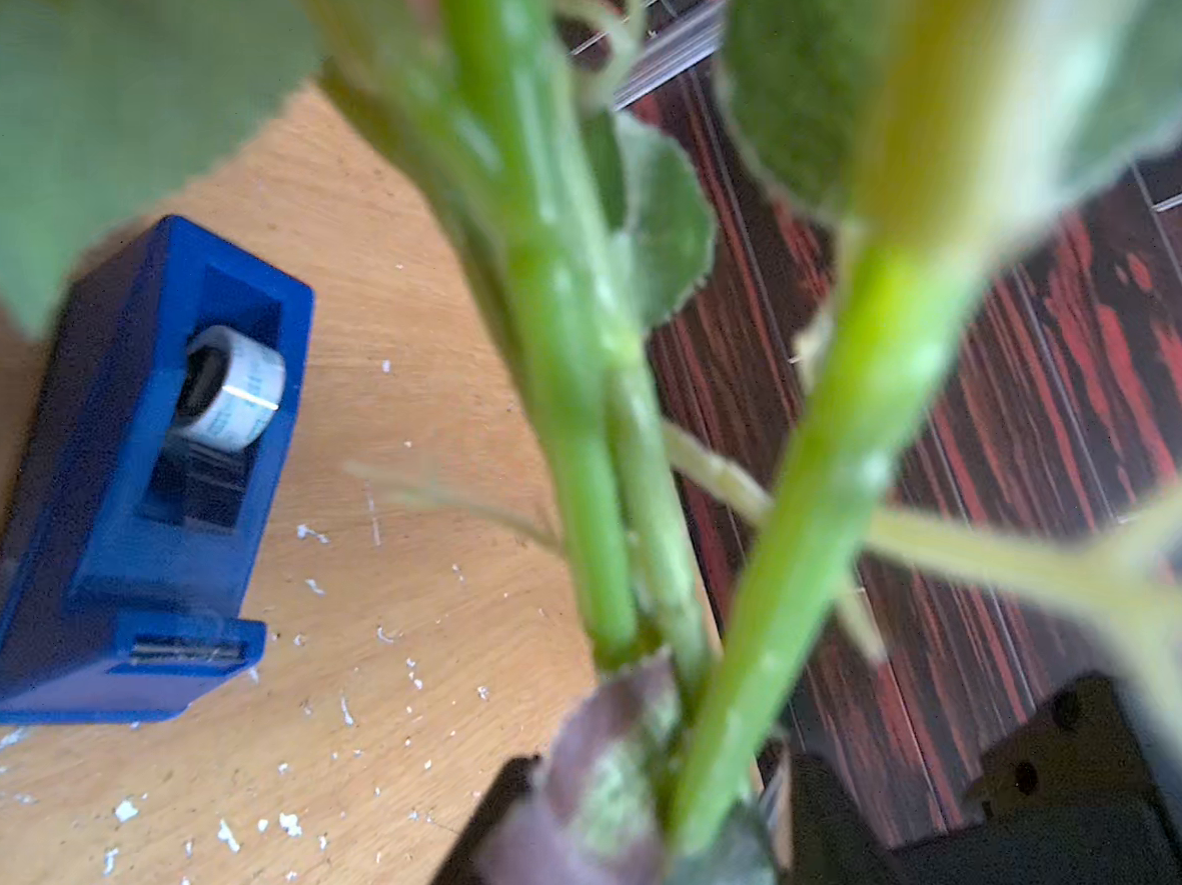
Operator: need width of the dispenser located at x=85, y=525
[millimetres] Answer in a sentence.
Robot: For the dispenser located at x=85, y=525, the width is 82 millimetres.
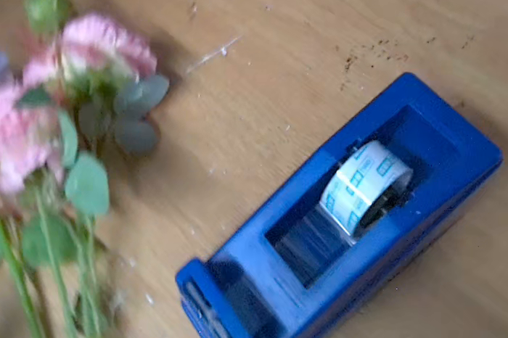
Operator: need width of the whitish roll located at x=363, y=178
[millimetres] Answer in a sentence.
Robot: For the whitish roll located at x=363, y=178, the width is 37 millimetres.
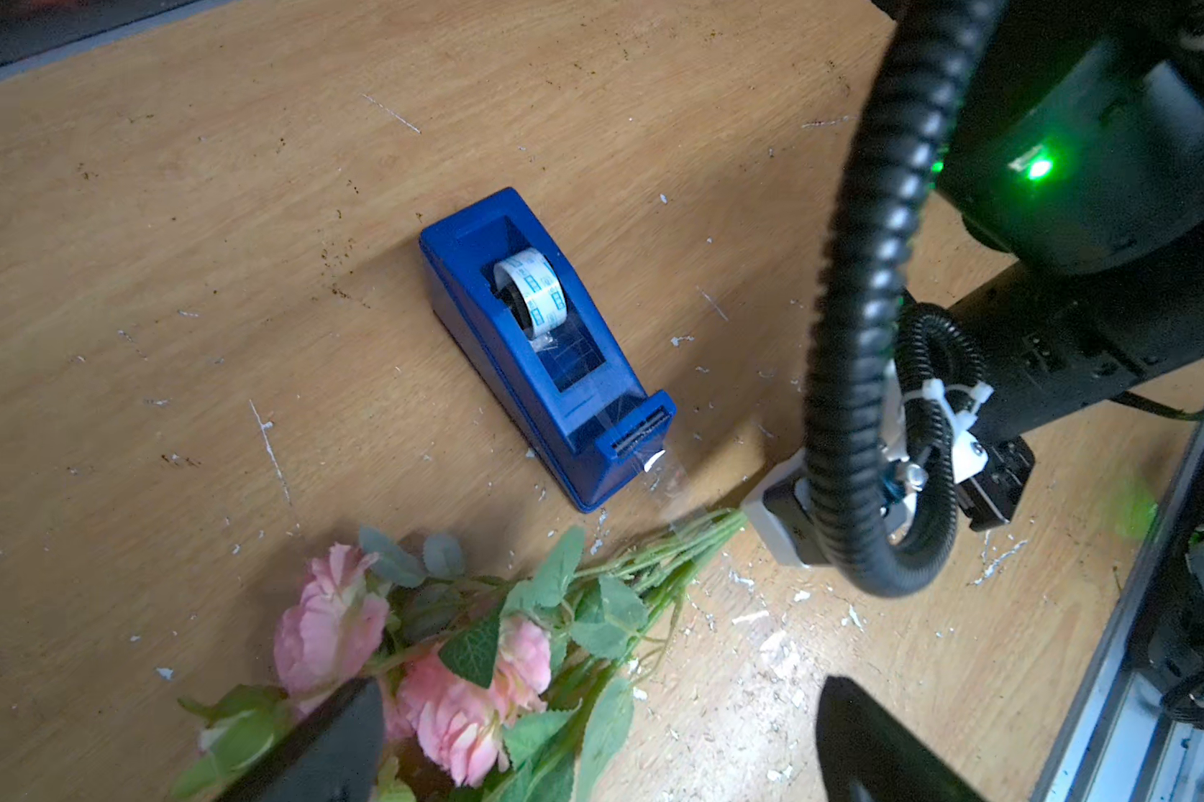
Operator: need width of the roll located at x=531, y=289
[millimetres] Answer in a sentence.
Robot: For the roll located at x=531, y=289, the width is 26 millimetres.
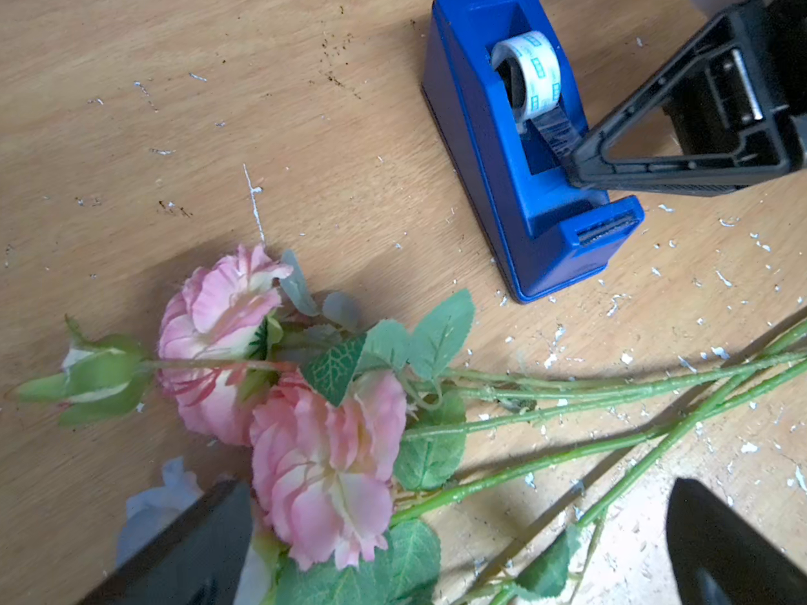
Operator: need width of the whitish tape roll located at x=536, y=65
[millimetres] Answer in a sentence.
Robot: For the whitish tape roll located at x=536, y=65, the width is 26 millimetres.
